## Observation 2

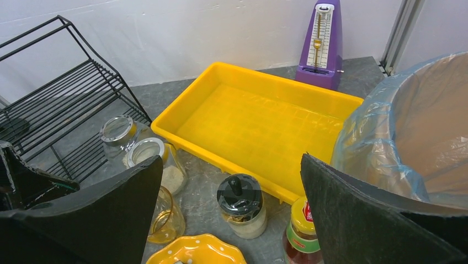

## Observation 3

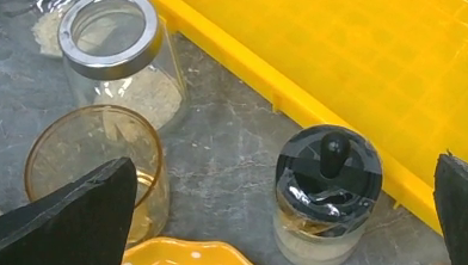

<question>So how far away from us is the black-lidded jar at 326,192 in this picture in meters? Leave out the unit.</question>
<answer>0.287</answer>
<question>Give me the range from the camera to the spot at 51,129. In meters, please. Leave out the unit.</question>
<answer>0.340</answer>
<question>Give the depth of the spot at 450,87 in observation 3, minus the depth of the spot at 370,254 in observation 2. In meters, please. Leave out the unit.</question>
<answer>0.362</answer>
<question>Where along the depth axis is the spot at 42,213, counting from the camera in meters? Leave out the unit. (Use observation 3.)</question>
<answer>0.106</answer>
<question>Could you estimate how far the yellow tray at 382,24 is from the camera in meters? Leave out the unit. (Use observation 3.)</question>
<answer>0.472</answer>
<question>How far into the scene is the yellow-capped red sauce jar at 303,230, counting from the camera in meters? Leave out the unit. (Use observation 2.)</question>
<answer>0.210</answer>
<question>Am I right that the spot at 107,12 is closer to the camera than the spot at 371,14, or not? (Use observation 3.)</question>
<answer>Yes</answer>
